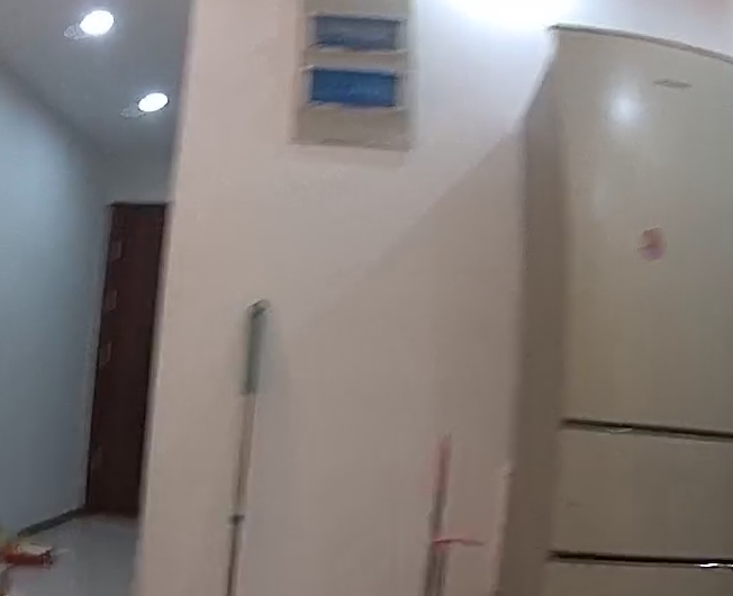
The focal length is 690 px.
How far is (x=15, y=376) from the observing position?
327.6cm

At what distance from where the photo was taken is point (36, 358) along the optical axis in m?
3.507

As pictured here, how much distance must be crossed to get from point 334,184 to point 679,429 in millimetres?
1053

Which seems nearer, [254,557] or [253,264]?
[254,557]

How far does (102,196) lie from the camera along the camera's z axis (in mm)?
4455

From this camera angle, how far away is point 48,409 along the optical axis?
12.083ft

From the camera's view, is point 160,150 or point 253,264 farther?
point 160,150

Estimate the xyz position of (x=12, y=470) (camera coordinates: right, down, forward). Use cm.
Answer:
(-186.4, 89.3, 323.8)

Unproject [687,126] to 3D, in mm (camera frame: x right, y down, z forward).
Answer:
(689, -377, 1326)

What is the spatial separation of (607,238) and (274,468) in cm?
97.6

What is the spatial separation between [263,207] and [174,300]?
343 millimetres

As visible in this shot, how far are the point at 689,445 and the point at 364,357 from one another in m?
0.834

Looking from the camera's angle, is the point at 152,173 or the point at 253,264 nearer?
the point at 253,264

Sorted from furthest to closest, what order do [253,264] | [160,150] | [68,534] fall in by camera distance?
[160,150] → [68,534] → [253,264]

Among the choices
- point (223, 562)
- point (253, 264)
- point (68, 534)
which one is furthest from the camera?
point (68, 534)

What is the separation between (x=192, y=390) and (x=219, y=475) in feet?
0.754

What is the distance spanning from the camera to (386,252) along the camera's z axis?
179.1 centimetres

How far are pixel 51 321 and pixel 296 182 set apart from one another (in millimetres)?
2501

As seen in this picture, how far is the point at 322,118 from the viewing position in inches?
73.04

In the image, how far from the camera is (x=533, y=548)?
133.1 centimetres

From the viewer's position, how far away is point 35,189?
3446mm

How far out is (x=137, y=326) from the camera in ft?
14.325

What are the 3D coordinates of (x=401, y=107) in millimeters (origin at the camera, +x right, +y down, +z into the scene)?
(111, -523, 1859)
